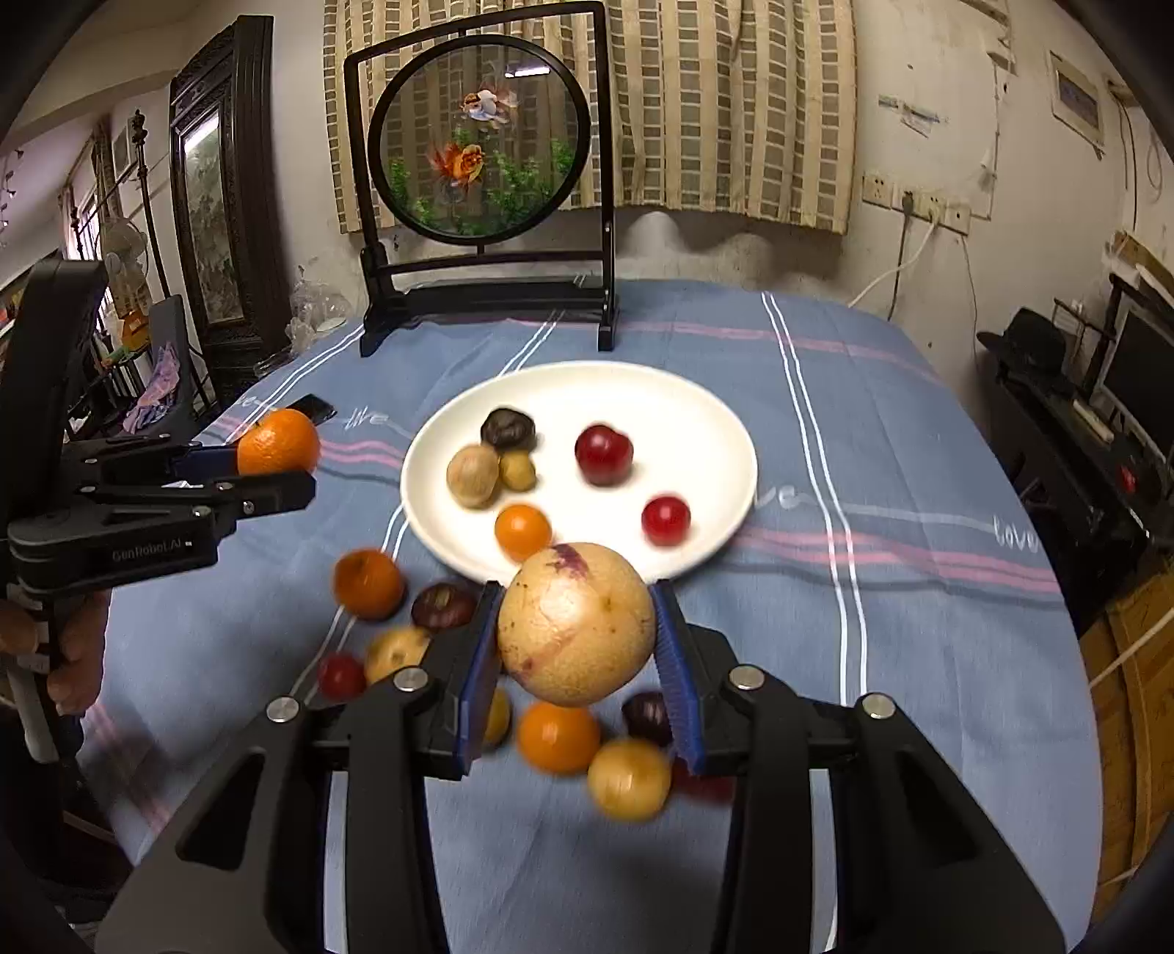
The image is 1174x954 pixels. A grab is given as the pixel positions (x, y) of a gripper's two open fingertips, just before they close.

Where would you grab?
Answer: [[558, 489], [649, 449]]

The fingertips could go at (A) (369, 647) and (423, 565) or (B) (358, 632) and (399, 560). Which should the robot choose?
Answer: B

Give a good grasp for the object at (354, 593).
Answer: [[333, 623], [414, 565]]

